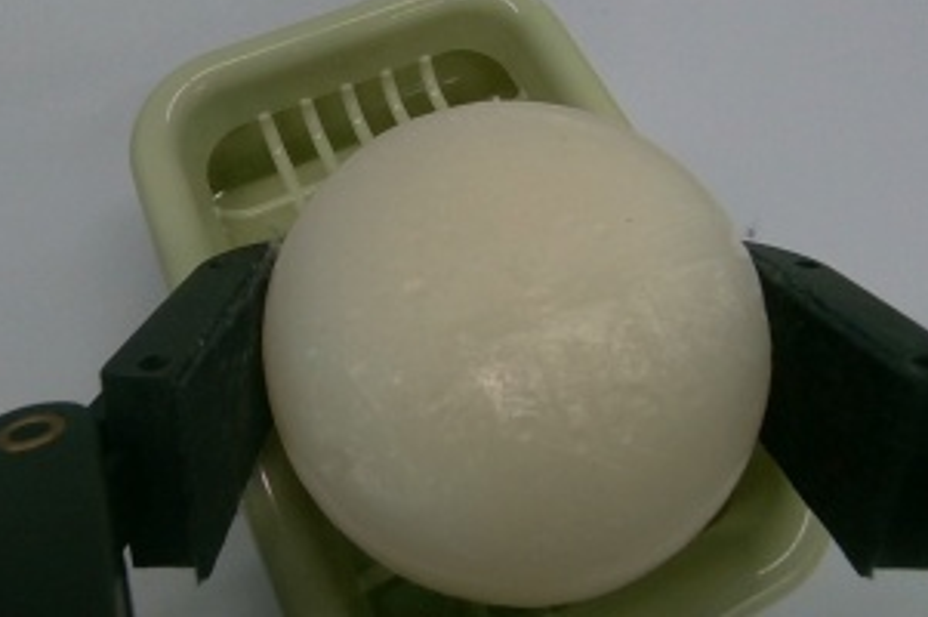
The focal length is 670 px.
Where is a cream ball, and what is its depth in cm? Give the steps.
Location: (516, 322)
Endpoints: (266, 354), (769, 354)
Apparent span = 769 - 266 = 503 px
Physical span ≈ 5.9 cm
Depth = focal length × physical span / apparent span = 670 × 5.9 / 503 = 7.9 cm
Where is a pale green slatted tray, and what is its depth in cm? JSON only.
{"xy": [260, 115], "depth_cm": 13.2}
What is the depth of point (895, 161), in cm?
15.9
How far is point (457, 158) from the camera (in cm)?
8.2
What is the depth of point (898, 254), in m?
0.15
